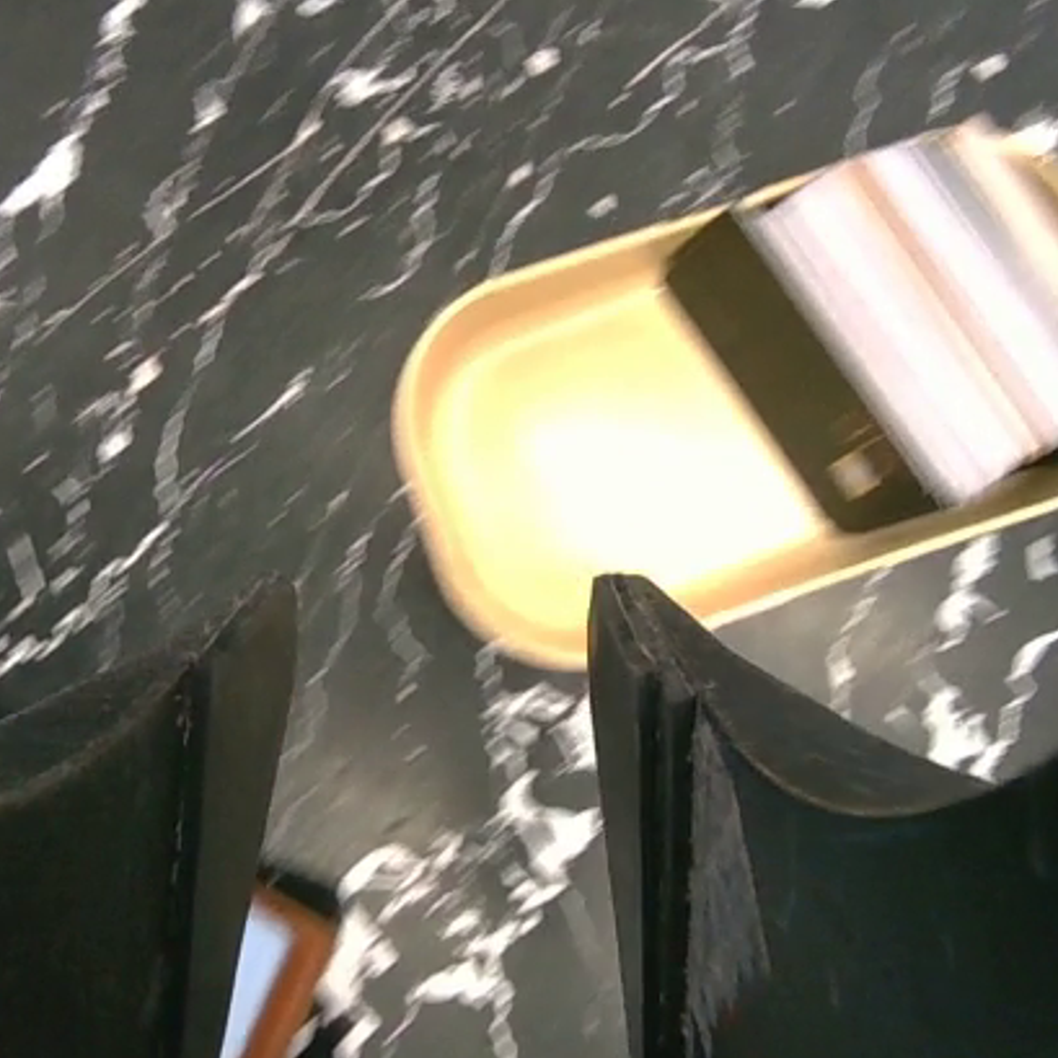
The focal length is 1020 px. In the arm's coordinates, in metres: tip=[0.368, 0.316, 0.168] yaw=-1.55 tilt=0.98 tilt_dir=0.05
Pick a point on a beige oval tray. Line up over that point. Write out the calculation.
Beige oval tray: at (578, 441)
Going straight down, the gripper lands at: (475, 583)
Gap right in the picture ≈ 0.031 m
Gap up in the picture ≈ 0.041 m
Picture right, in the arm's axes = (cos(yaw), sin(yaw)) = (cos(-1.55), sin(-1.55)) = (0.021, -1.000)
Picture up, in the arm's axes = (-sin(yaw), cos(yaw)) = (1.000, 0.021)
Move = gap right × picture right + gap up × picture up = 0.031 × (0.021, -1.000) + 0.041 × (1.000, 0.021) = (0.042, -0.030) m
New position = tip + move = (0.368, 0.316) + (0.042, -0.030) = (0.410, 0.286) m
Distance to move = √(0.042² + (-0.030)²) = 0.052 m
Lined up already (within 0.02 m)? 0.052 ≥ 0.02, so no
